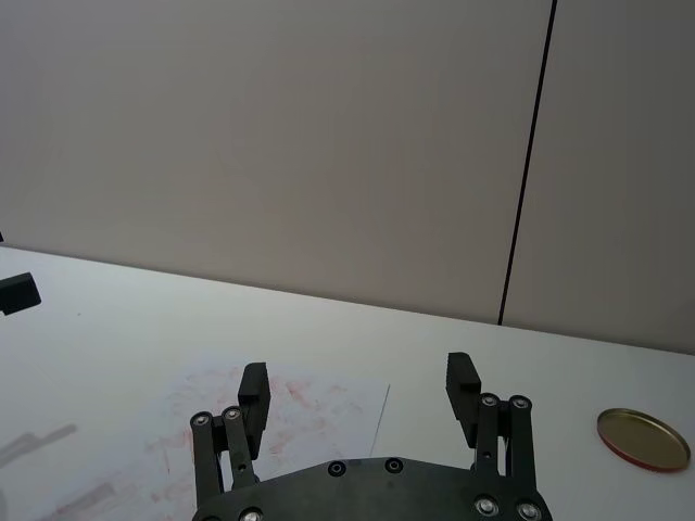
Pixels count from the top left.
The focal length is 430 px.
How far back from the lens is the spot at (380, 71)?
44.6 centimetres
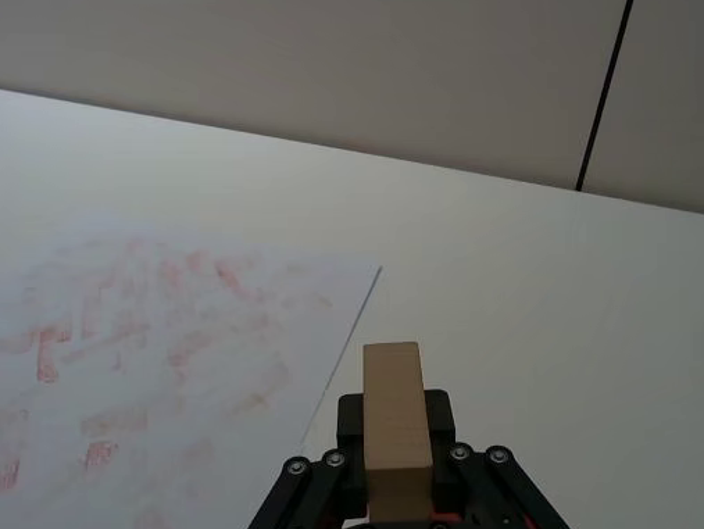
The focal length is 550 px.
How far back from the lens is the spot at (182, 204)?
38.7 centimetres
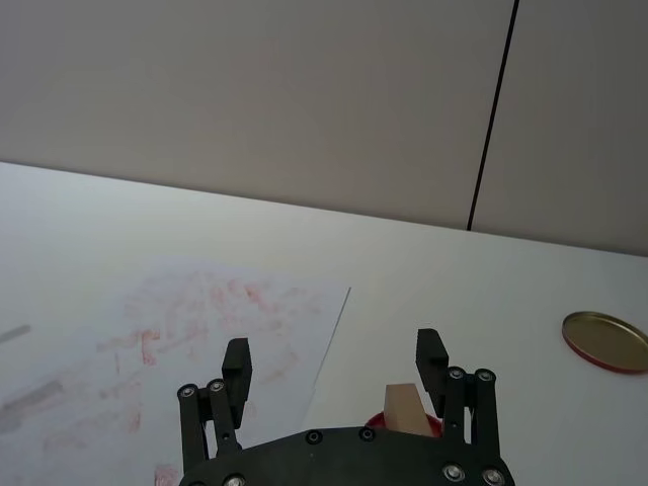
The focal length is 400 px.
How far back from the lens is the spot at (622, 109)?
36.3 centimetres
